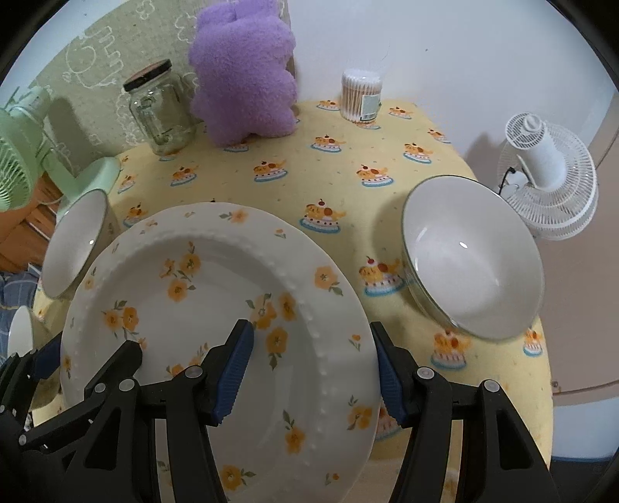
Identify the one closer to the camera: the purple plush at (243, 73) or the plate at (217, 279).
the plate
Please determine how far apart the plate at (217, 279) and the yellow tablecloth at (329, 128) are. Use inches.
10.2 in
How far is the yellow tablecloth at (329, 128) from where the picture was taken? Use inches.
11.2 in
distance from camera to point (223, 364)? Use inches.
3.2 in
